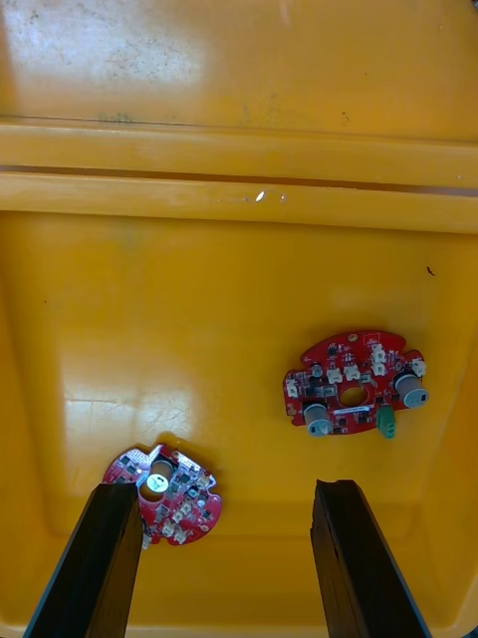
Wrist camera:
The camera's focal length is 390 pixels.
**Question:** Which of these two is further from the camera: the spot at (142, 164), the spot at (174, 321)? Use a full sentence.
**Answer:** Between the spot at (142, 164) and the spot at (174, 321), the object deeper in the scene is the spot at (174, 321).

**Question:** the spot at (165, 377) further than 6 inches from cam
(yes/no)
**Answer:** Yes.

**Question:** farther from camera: the spot at (385, 468) or the spot at (358, 109)? Use a full sentence.
**Answer:** Of the spot at (385, 468) and the spot at (358, 109), the camera is farther from the spot at (385, 468).

**Question:** What's the camera depth reading for the spot at (392, 93)? Round it. Use a full sentence.
**Answer:** The picture puts the spot at (392, 93) at a depth of 8 inches.

**Question:** Guess how far the spot at (217, 444) is from the lens. Round it. Use a full sentence.
**Answer:** Judging by eye, the spot at (217, 444) is 11 inches from the camera.

**Question:** What distance separates the spot at (165, 377) from the spot at (385, 468)? Round it. Use a full sentence.
**Answer:** The Euclidean distance from the spot at (165, 377) to the spot at (385, 468) measures 7 inches.

